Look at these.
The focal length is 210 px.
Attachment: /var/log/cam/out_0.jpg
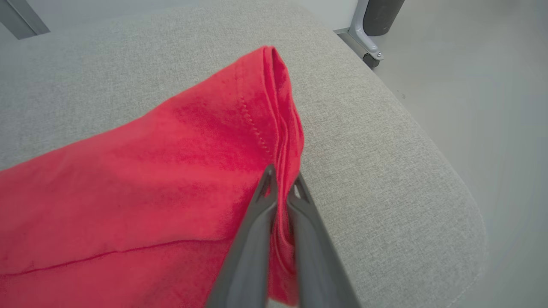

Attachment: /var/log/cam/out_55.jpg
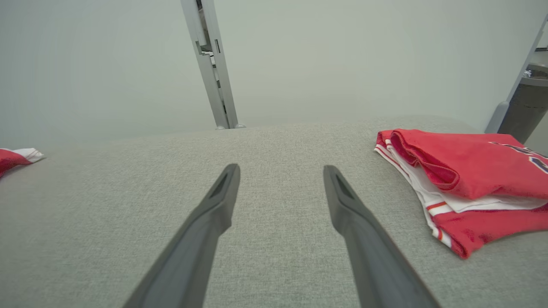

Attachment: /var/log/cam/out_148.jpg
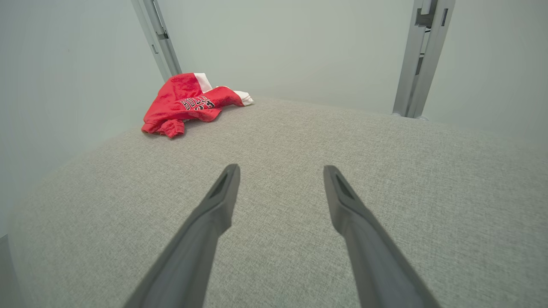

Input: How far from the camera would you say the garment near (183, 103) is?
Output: About 40.4 cm.
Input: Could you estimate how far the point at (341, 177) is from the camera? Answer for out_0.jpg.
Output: About 18.0 cm.
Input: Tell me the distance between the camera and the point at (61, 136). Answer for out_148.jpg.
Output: About 70.1 cm.
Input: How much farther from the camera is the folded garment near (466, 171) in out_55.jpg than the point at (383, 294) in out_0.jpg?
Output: 6.2 cm.
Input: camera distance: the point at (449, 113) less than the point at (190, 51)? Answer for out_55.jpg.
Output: Nope.
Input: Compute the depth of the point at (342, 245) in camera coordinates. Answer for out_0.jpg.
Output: About 15.5 cm.
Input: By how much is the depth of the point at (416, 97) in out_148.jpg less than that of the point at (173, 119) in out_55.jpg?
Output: 13.7 cm.
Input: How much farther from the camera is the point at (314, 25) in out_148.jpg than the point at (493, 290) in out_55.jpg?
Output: 45.5 cm.
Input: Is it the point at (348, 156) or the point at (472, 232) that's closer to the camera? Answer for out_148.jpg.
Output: The point at (472, 232).
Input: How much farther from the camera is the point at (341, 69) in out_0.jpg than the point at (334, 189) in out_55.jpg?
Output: 16.9 cm.
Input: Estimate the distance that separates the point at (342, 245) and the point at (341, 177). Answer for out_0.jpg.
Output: About 5.4 cm.
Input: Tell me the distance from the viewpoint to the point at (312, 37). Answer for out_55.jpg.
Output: About 58.4 cm.
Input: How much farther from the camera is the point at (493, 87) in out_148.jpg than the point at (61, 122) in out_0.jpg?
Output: 28.1 cm.
